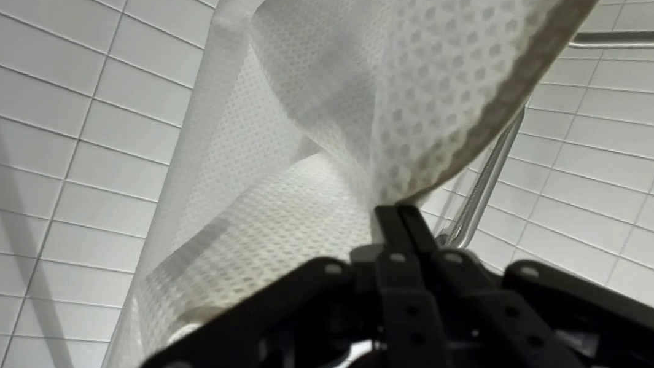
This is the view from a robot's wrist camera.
Depth estimate for point <585, 317>, please. Answer: Somewhere near 10.6 centimetres.
Which one's nearer, point <575, 207> or point <96, 160>? Answer: Point <96, 160> is closer to the camera.
Where along the depth axis is point <471, 20>, counting from the camera? Answer: Depth: 15.3 centimetres.
How far is point <471, 20> away from point <419, 12>? Answer: About 1.8 centimetres apart.
Can you tell how far point <419, 12> is from the camera? Answer: Roughly 16.0 centimetres from the viewpoint.
Could you estimate how far point <594, 338> is from the camera? Answer: Maybe 10.8 centimetres.
what depth is point <190, 27> at Answer: Close to 77.2 centimetres.
